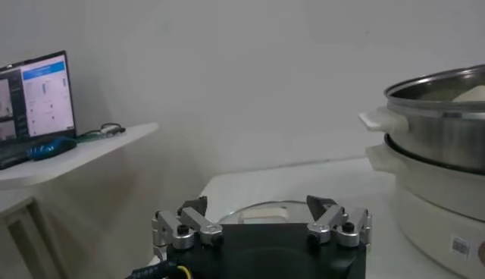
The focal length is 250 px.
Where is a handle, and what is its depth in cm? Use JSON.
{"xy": [381, 120], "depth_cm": 31.9}
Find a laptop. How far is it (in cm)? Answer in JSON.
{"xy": [35, 96], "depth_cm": 75.3}
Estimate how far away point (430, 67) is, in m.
0.599
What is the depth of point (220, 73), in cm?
70.8
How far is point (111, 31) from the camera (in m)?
0.740
